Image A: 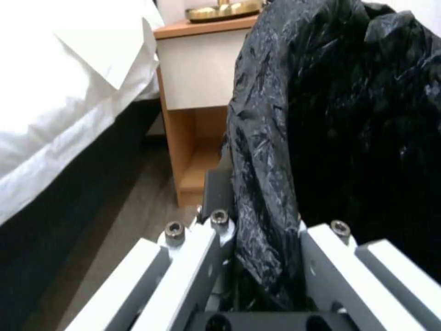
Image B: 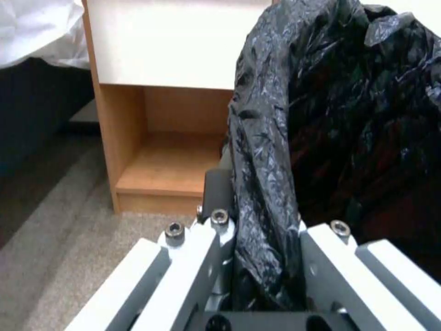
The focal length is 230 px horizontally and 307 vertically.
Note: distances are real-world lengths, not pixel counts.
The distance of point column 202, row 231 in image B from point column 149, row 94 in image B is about 79.4 cm.
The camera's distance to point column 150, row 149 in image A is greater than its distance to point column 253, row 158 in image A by 103.9 cm.
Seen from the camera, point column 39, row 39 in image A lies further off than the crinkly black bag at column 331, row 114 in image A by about 13.7 cm.
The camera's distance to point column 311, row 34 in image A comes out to 13.2 cm.
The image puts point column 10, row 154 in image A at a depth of 26.8 cm.
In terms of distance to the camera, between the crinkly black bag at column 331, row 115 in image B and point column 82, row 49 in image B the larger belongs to point column 82, row 49 in image B.
